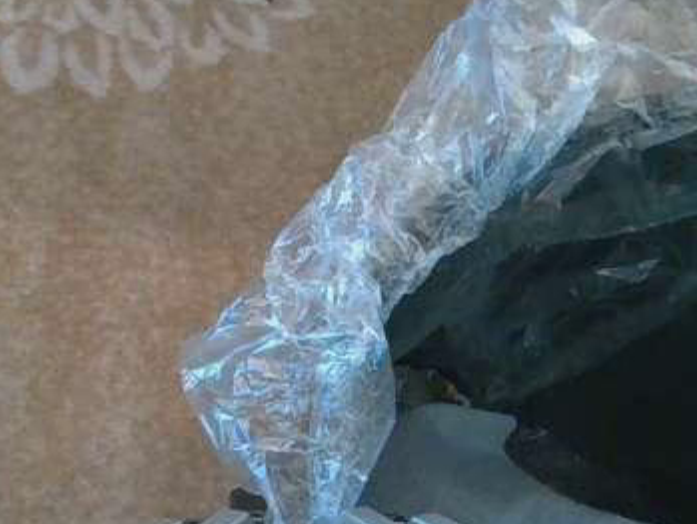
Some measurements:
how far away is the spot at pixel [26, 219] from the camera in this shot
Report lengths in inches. 19.3 inches
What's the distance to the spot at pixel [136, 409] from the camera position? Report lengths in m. 0.459 metres
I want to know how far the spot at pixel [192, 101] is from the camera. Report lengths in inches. 22.7 inches
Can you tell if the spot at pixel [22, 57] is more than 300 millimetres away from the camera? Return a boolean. true
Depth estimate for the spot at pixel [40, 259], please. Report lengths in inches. 18.9 inches
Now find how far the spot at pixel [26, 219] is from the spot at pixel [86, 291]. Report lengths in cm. 6.4 centimetres
